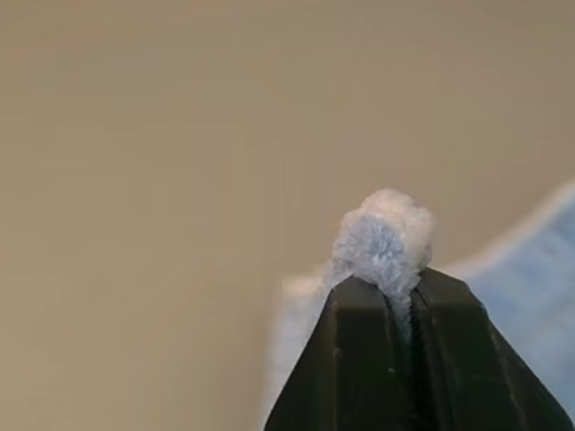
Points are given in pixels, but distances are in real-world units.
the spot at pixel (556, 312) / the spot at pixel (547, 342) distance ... 24 mm
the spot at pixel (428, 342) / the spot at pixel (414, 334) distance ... 5 mm
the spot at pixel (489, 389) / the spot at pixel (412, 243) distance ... 29 mm
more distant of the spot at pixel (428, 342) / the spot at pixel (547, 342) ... The spot at pixel (547, 342)
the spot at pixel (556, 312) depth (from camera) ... 301 mm
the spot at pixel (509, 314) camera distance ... 299 mm
